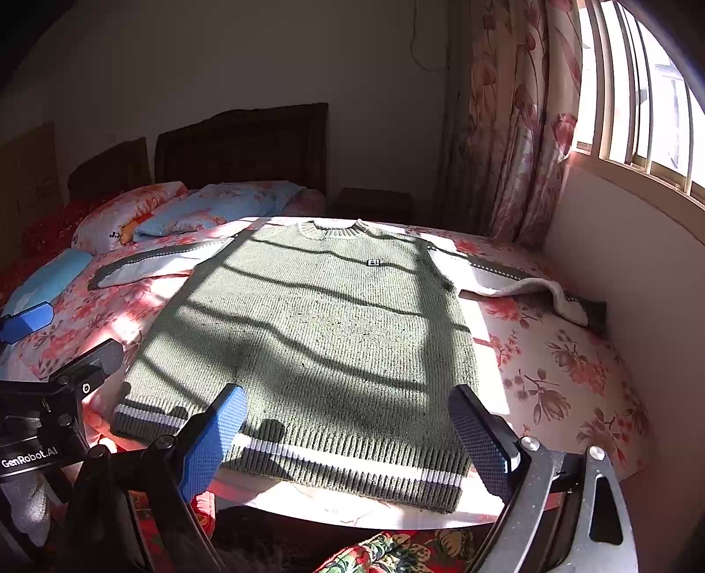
Taking depth into account, the surface at (x=116, y=303) and the small dark badge at (x=373, y=262) are 43 centimeters apart.
The distance between the lens and the surface at (x=116, y=303) is 33 centimeters.
The small dark badge at (x=373, y=262) lies at roughly 42 centimeters from the camera.
The camera is separated from the surface at (x=156, y=157) by 162 centimeters.
Of the pair the surface at (x=139, y=240) and the surface at (x=214, y=485), the one farther out is the surface at (x=139, y=240).
The range offset of the surface at (x=234, y=96) beyond the surface at (x=146, y=284) is 103 centimeters.
The estimated distance from the surface at (x=214, y=485) to the surface at (x=139, y=240) is 120 centimeters.
